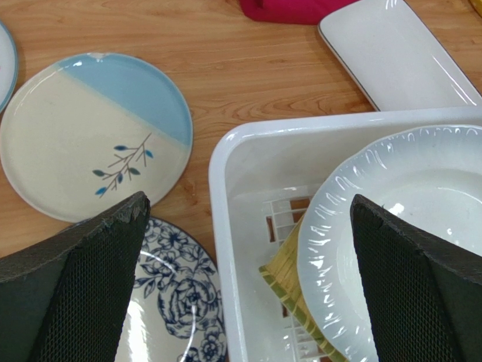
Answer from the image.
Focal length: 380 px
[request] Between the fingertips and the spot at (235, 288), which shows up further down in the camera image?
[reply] the spot at (235, 288)
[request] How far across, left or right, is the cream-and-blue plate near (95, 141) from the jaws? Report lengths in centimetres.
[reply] left 17.7
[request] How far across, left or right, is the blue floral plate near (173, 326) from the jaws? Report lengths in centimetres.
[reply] left 7.7
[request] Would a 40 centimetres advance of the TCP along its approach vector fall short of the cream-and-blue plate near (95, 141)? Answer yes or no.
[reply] no
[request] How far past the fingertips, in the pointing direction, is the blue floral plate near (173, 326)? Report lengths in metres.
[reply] 0.030
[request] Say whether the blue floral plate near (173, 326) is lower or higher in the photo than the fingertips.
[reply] lower
